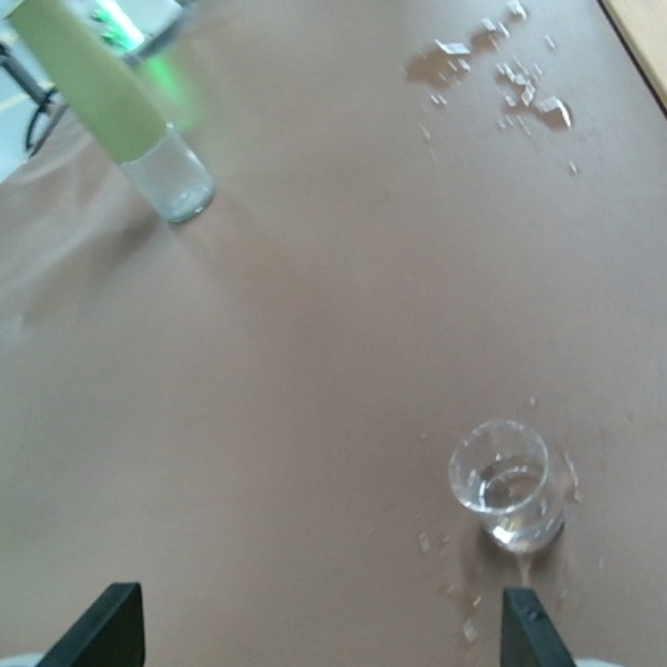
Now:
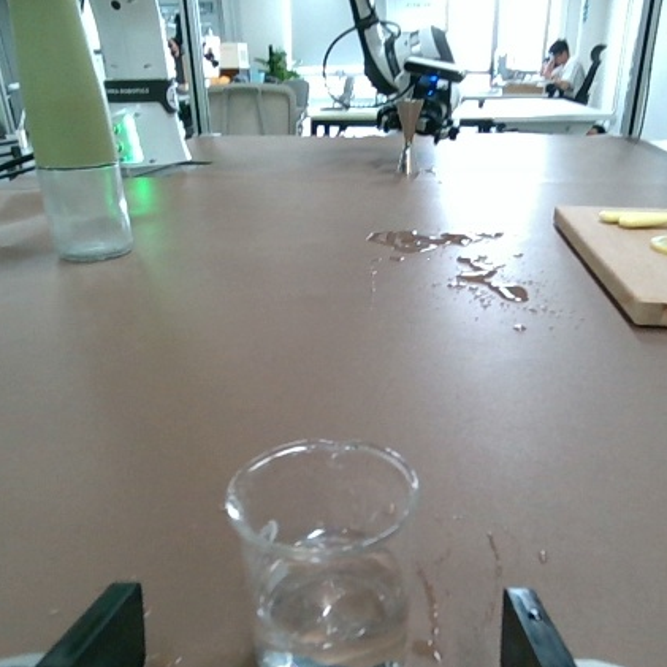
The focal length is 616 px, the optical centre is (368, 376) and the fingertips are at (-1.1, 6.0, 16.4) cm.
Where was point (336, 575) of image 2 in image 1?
[513, 473]
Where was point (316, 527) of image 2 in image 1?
[496, 456]
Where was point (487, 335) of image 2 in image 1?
[548, 192]
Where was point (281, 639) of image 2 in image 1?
[498, 524]
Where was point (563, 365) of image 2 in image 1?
[620, 208]
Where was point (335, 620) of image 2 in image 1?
[518, 496]
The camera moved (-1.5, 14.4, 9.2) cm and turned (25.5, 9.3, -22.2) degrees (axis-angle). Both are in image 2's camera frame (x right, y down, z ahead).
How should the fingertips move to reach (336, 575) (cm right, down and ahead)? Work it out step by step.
Match in image 1: (513, 473)
Lens distortion: small
Corrected for the turn = (513, 473) rotated by (-25.5, -9.3, 22.2) degrees = (315, 827)
Parallax in y = 827 - 575 = 252 px
Pixels from centre = 827 - 376 = 451 px
Depth = (focal length * move down - pixels from centre * move ahead) / parallax = (616 * 14.4 - 451 * 9.2) / 252 = (8870.4 - 4149.2) / 252 = 4721.2 / 252 = 18.7 cm
Right of the camera = (x - centre x) * depth / focal length = (336 - 368) * 18.7 / 616 = -1.0 cm
Down from the camera = (y - centre y) * depth / focal length = (575 - 376) * 18.7 / 616 = 6.0 cm
From the fingertips = (right, down, depth) - fingertips = (-1.0, 6.0, 18.7) - (-1.1, 6.0, 16.4) = (0.1, 0.0, 2.3) cm
Between the fingers? no
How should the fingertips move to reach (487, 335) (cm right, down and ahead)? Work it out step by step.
Match in image 1: (548, 192)
Lens distortion: small
Corrected for the turn = (548, 192) rotated by (-25.5, -9.3, 22.2) degrees = (444, 527)
Parallax in y = 527 - 335 = 192 px
Pixels from centre = 527 - 376 = 151 px
Depth = (focal length * move down - pixels from centre * move ahead) / parallax = (616 * 14.4 - 151 * 9.2) / 192 = (8870.4 - 1389.2) / 192 = 7481.2 / 192 = 39.0 cm
Right of the camera = (x - centre x) * depth / focal length = (487 - 368) * 39.0 / 616 = 7.5 cm
Down from the camera = (y - centre y) * depth / focal length = (335 - 376) * 39.0 / 616 = -2.6 cm
From the fingertips = (right, down, depth) - fingertips = (7.5, -2.6, 39.0) - (-1.1, 6.0, 16.4) = (8.6, -8.6, 22.6) cm
Between the fingers? no
